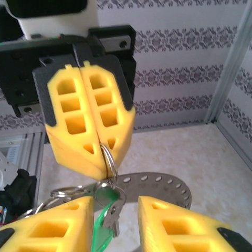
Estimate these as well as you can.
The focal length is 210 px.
How far forward along the approach axis does the key at 110,216 sit relative to the gripper's fingertips?
10 mm.
Say the move that gets the fingers lined up with the key at 110,216.
3 mm to the left; 18 mm down.
